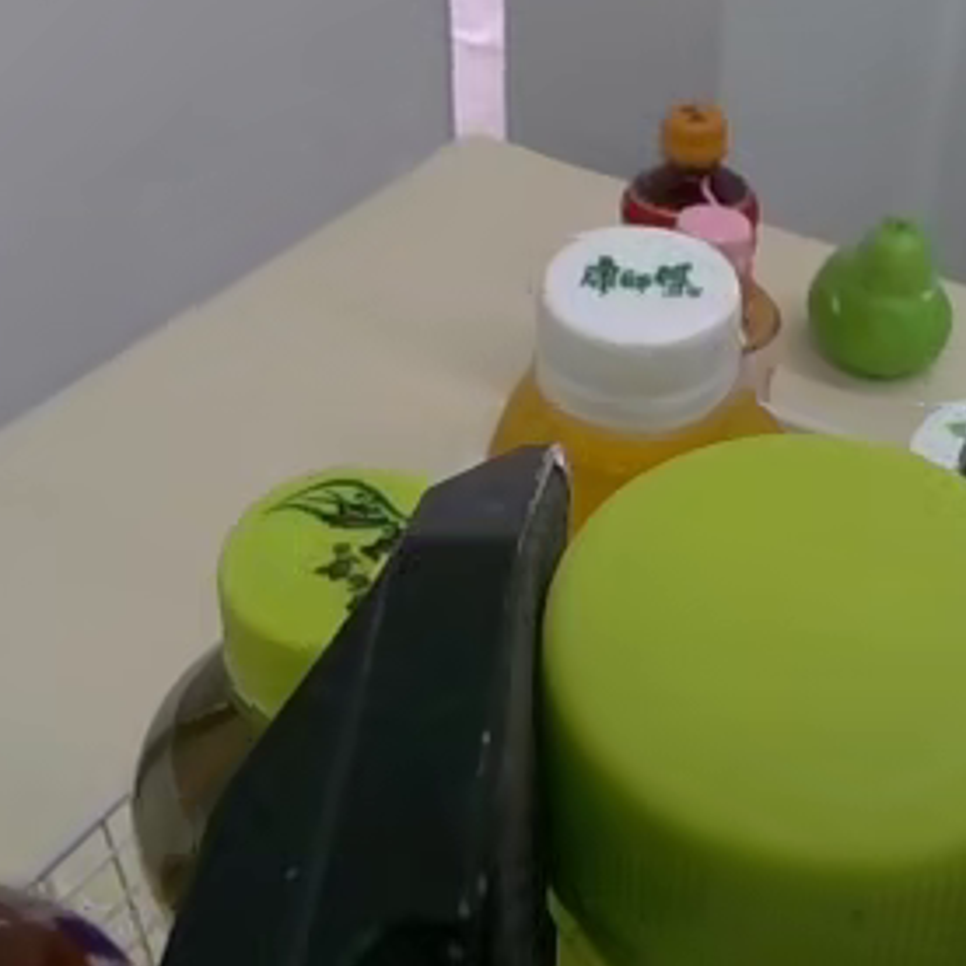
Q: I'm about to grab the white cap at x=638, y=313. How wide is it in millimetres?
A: around 29 millimeters
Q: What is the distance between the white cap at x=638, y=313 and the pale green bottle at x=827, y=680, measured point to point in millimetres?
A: around 129 millimeters
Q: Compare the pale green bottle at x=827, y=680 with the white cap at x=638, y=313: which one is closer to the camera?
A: the pale green bottle
